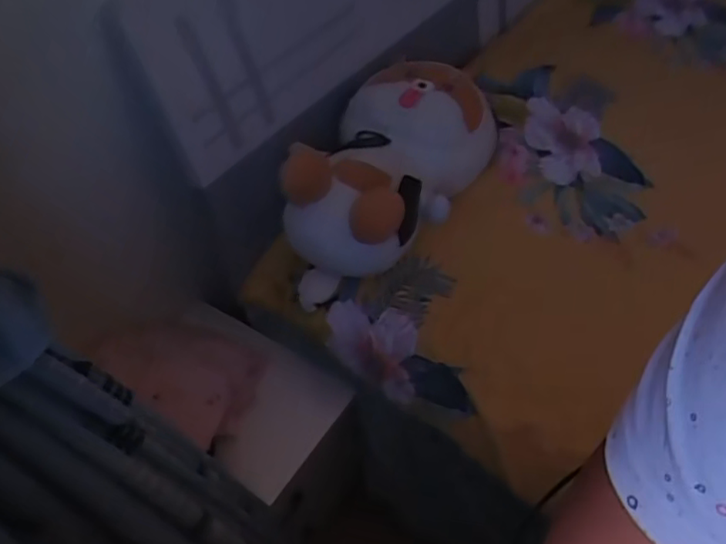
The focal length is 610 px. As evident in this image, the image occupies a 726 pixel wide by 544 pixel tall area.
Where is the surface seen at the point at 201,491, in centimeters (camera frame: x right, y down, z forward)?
(-18.8, 25.5, 70.9)

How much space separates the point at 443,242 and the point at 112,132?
0.499 m

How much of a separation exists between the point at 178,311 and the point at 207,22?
0.482 metres

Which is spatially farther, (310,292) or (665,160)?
(665,160)

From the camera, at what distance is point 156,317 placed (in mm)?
1032

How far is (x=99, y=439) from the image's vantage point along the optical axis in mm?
550

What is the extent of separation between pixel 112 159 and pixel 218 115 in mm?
162

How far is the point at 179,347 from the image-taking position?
0.974 metres

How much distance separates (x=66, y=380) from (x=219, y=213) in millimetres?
420

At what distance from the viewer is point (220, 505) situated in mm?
748

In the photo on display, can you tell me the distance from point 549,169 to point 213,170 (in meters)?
0.554

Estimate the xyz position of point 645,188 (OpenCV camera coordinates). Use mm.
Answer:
(496, -147, 1072)

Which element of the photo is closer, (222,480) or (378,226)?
(222,480)

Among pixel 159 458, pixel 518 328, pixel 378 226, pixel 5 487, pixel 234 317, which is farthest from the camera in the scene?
pixel 234 317

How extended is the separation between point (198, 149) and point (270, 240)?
0.608ft

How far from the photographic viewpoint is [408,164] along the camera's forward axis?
3.106 feet

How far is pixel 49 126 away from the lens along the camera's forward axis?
34.80 inches

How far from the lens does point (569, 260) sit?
0.978 metres

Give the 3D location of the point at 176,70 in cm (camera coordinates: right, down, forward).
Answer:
(-25.6, -27.6, 83.6)

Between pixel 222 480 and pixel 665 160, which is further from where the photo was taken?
pixel 665 160

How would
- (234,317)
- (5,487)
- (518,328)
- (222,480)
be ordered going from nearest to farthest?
(5,487) < (222,480) < (518,328) < (234,317)

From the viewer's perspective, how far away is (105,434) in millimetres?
561

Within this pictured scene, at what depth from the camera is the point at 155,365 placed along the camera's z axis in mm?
940
